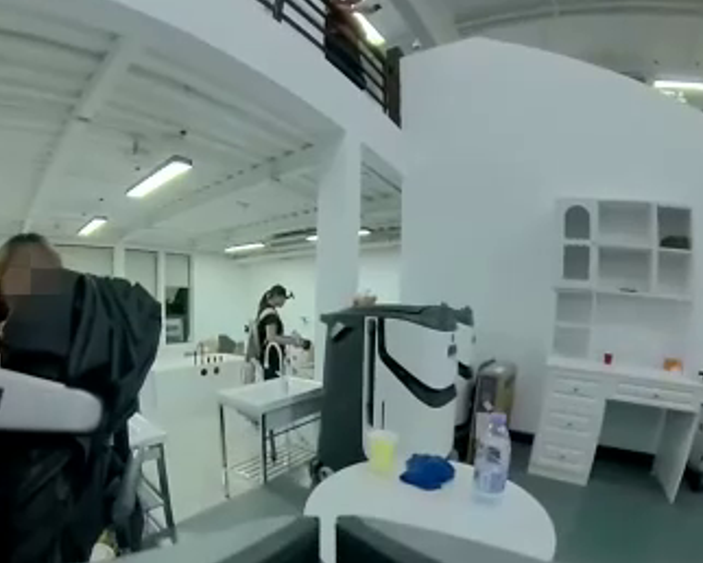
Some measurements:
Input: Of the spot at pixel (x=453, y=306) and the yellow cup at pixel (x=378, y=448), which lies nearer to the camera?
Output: The yellow cup at pixel (x=378, y=448) is the nearer one.
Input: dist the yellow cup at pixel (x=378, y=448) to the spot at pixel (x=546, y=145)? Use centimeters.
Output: They're about 283.0cm apart.
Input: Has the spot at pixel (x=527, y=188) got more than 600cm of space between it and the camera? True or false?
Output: False.
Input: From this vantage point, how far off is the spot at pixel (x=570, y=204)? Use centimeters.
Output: Its depth is about 221.7cm.
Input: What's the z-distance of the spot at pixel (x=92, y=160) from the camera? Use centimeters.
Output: About 292.9cm from the camera.
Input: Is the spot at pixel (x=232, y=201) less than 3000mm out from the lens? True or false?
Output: False.
